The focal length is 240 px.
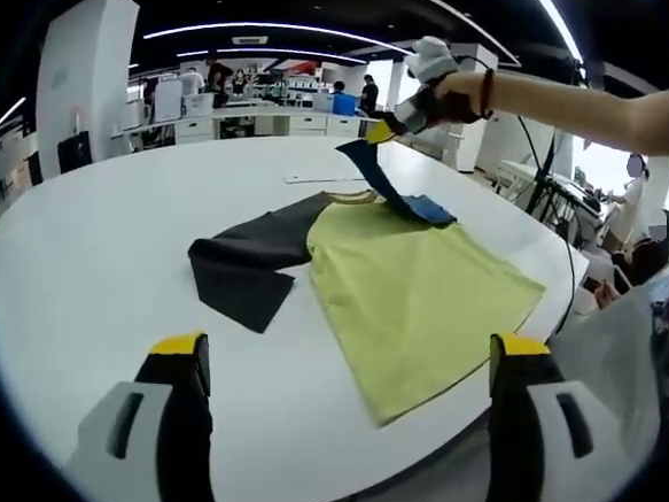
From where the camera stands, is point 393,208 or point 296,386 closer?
point 296,386

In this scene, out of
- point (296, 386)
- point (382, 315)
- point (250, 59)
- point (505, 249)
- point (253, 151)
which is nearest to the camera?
point (296, 386)

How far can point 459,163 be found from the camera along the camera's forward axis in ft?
12.86

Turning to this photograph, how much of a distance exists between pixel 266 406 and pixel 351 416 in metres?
0.07

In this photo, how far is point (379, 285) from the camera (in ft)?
1.00

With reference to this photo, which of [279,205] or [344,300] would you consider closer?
[344,300]

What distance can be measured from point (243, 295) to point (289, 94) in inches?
231.13

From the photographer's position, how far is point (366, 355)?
0.739 feet

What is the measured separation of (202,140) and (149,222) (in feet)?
6.36

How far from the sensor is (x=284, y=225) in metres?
0.40

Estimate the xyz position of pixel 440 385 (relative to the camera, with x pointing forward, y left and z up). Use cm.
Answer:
(19.7, -10.2, -13.5)

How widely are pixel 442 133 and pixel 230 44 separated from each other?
5660 millimetres

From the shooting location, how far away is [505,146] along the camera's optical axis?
11.938ft

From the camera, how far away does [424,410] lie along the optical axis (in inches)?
6.96

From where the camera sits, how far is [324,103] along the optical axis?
2596 mm

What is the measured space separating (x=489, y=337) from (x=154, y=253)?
490mm

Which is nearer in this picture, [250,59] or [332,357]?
[332,357]

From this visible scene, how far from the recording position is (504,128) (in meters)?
3.52

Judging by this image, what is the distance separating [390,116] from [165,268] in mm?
386

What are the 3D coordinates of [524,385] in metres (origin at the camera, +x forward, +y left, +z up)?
(0.054, -0.064, -0.048)

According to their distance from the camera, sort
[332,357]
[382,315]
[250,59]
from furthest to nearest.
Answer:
[250,59]
[382,315]
[332,357]

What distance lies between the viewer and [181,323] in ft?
0.73

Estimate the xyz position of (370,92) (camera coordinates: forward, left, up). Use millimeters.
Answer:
(4189, -700, 3250)
